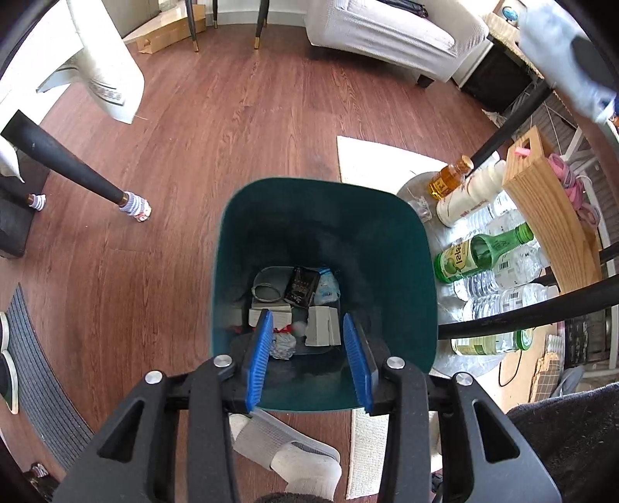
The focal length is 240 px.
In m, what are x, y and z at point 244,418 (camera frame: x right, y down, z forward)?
(-0.120, 0.312, 0.367)

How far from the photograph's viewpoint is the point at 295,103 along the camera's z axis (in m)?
0.662

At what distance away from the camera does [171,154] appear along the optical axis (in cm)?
53.6

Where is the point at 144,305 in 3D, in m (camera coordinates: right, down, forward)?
(-0.355, 0.107, 0.422)

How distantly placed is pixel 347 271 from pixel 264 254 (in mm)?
167

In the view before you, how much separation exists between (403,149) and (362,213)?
54.7 cm

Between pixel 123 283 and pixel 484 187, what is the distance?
2.487ft

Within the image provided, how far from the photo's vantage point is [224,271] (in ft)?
0.749

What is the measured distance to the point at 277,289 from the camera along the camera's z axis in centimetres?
47.7

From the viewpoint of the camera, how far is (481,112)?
996 millimetres

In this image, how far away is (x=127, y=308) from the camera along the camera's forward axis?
410mm

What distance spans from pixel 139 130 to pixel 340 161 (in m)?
0.652

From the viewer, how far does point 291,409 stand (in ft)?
0.559

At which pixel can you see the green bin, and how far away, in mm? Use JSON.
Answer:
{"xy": [422, 294], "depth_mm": 248}

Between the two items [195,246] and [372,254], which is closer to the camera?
[372,254]

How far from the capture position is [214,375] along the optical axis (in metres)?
0.068

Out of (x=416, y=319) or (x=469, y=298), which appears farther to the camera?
(x=469, y=298)

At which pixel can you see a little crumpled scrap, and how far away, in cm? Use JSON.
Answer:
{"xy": [282, 345], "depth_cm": 42.1}

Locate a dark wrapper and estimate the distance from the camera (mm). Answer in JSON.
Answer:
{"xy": [302, 285], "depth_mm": 457}

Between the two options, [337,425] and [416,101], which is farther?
[416,101]

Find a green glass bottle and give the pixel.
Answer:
(480, 254)
